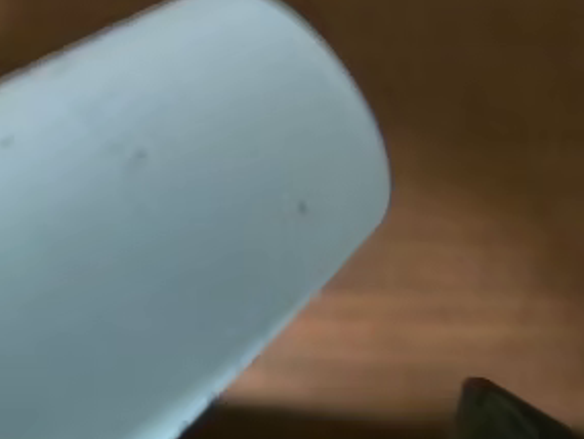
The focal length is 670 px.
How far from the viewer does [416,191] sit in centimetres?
17.7

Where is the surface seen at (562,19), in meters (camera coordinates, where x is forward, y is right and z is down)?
(0.184, 0.068, -0.052)

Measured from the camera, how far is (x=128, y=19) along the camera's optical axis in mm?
154

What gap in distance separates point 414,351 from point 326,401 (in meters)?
0.026

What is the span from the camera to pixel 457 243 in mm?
181

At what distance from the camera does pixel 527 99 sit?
7.20 inches

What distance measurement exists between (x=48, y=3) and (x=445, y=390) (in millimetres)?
140

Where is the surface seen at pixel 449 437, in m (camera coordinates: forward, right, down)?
(0.185, 0.040, 0.057)

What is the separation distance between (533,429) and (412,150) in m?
0.102

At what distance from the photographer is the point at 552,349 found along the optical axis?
7.51 inches

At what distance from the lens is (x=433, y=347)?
182mm

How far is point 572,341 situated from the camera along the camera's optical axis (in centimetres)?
19.2

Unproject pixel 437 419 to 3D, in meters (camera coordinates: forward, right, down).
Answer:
(0.184, 0.036, 0.052)

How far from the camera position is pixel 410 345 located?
18.0 cm

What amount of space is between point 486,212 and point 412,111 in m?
0.033

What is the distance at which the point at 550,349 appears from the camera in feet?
0.626
